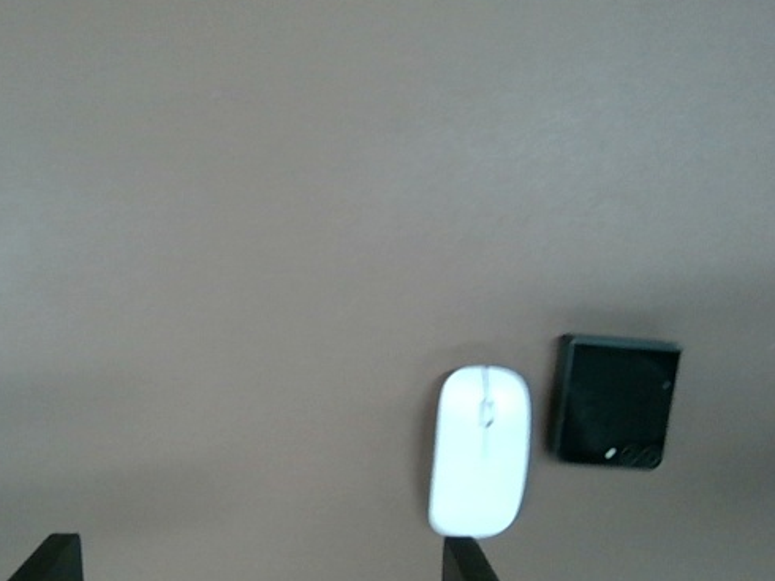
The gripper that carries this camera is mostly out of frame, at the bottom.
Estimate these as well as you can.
* **the white mouse seen at [483, 417] from gripper fingertips (metres):** 0.245
